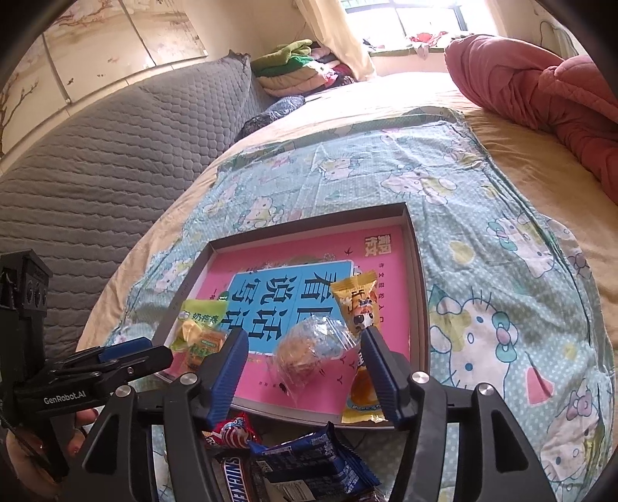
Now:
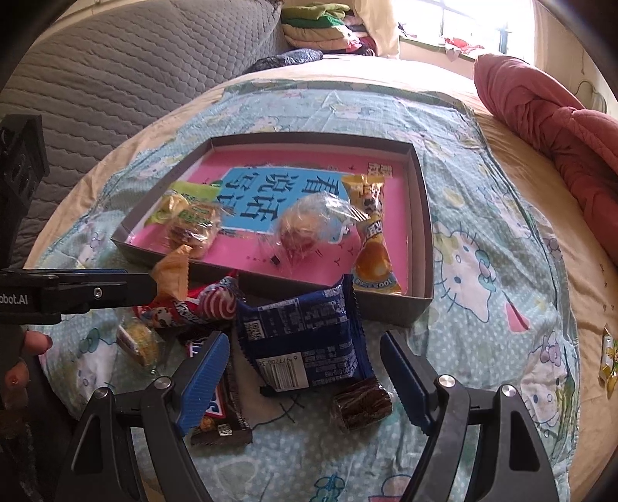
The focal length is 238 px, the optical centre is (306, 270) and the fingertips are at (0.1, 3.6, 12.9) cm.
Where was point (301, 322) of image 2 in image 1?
[298, 462]
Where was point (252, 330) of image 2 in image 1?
[262, 466]
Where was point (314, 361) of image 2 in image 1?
[315, 485]
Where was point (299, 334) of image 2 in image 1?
[299, 469]
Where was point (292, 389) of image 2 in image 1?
[303, 500]
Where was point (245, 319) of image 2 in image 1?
[255, 459]
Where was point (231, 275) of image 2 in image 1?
[242, 416]
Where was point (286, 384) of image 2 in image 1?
[297, 498]
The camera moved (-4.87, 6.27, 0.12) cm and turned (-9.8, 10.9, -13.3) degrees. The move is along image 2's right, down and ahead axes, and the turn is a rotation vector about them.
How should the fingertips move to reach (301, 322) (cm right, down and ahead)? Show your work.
Same point in image 1: (298, 462)
Lens distortion: too large to triangulate
Estimated depth ≈ 12.0 cm
Right of the camera = (x - centre x) * depth / focal length = (301 - 306) * 12.0 / 238 = -0.3 cm
Down from the camera = (y - centre y) * depth / focal length = (322 - 270) * 12.0 / 238 = 2.6 cm
Offset = (right, down, depth) - fingertips = (-0.3, 2.6, 12.0) - (0.1, 3.6, 12.9) = (-0.4, -1.0, -0.9) cm
Would the fingertips close on that exact spot? maybe
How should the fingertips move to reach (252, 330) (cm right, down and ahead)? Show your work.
Same point in image 1: (262, 466)
Lens distortion: too large to triangulate
Estimated depth ≈ 12.1 cm
Right of the camera ≈ -2.9 cm
Down from the camera ≈ 3.2 cm
Offset = (right, down, depth) - fingertips = (-2.9, 3.2, 12.1) - (0.1, 3.6, 12.9) = (-3.0, -0.4, -0.8) cm
Would the fingertips close on that exact spot? maybe
